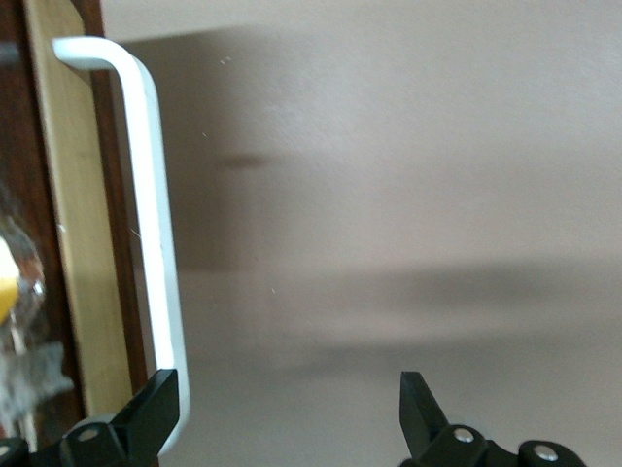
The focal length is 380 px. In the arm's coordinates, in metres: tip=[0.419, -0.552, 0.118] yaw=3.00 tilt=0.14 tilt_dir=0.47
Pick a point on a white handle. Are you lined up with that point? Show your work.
White handle: at (85, 53)
Spot straight below the gripper: (319, 290)
Error right in the picture ≈ -0.069 m
Error up in the picture ≈ 0.134 m
Picture right, in the arm's axes = (cos(yaw), sin(yaw)) = (cos(3.00), sin(3.00)) = (-0.990, 0.141)
Picture up, in the arm's axes = (-sin(yaw), cos(yaw)) = (-0.141, -0.990)
Move = error right * picture right + error up * picture up = -0.069 * (-0.990, 0.141) + 0.134 * (-0.141, -0.990) = (0.049, -0.142) m
New position = tip + move = (0.419, -0.552) + (0.049, -0.142) = (0.468, -0.694) m
Distance to move = sqrt(0.049^2 + (-0.142)^2) = 0.150 m
Lined up (within 0.02 m)? 0.150 >= 0.02, so no
